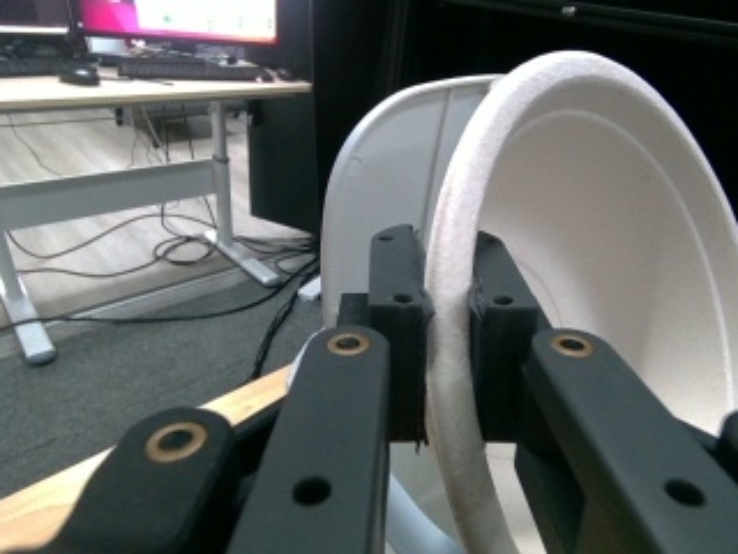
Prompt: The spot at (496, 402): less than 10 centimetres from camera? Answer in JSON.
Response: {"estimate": true}

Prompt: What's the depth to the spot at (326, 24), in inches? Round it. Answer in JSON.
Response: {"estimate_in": 56}

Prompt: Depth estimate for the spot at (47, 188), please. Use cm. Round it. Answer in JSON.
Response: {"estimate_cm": 159}

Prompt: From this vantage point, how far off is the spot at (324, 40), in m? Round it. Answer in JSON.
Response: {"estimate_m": 1.44}

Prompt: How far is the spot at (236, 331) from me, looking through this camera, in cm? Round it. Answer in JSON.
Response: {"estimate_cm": 167}

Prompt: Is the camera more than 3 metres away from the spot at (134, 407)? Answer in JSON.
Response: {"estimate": false}

